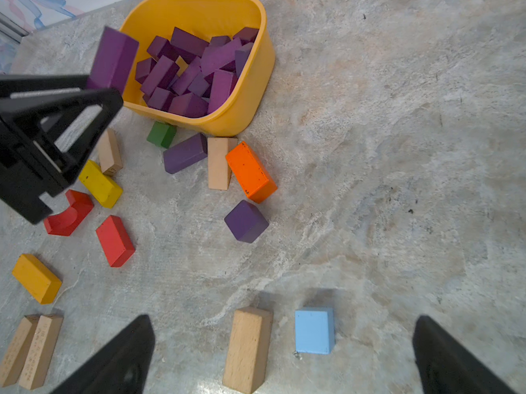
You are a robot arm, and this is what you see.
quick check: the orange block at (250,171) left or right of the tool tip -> left
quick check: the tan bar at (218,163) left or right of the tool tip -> left
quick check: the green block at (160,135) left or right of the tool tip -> left
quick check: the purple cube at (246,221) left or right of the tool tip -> left
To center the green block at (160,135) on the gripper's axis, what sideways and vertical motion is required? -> left by 0.192m, down by 0.034m
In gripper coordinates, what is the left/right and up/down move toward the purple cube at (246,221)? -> left by 0.050m, down by 0.085m
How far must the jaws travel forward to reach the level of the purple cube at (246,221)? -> 0.184m
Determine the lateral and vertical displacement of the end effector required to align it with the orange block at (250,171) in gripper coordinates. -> left by 0.048m, down by 0.045m
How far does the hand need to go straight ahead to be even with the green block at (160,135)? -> 0.313m
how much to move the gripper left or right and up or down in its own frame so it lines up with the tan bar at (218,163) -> left by 0.095m, down by 0.050m
